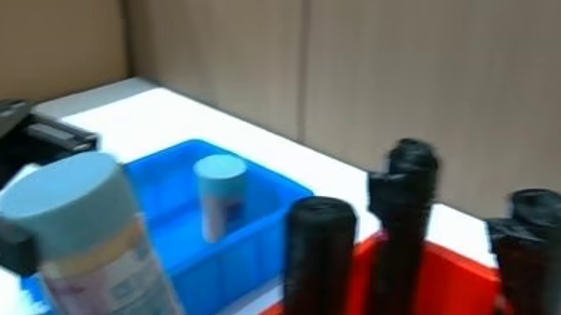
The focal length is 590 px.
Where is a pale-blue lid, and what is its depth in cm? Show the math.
Position in the image: (76, 201)
Opposite edges: (23, 227), (126, 181)
Span in pixels = sqrt((126 - 23)^2 + (227 - 181)^2) = 113 px
Physical span ≈ 4.0 cm
Depth = focal length * physical span / span in pixels = 590 * 4.0 / 113 = 20.9 cm
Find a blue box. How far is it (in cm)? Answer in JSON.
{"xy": [211, 272], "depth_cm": 48.0}
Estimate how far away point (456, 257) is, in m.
0.466
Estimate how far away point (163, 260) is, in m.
0.570
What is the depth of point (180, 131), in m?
0.837
